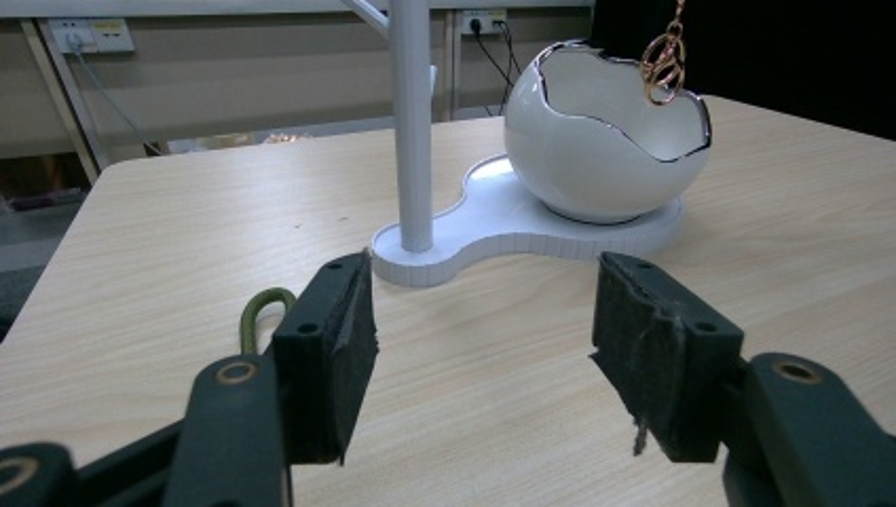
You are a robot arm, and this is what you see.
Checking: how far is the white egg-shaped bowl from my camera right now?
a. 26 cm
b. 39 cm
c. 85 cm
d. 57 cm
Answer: a
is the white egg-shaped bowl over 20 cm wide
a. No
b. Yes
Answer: a
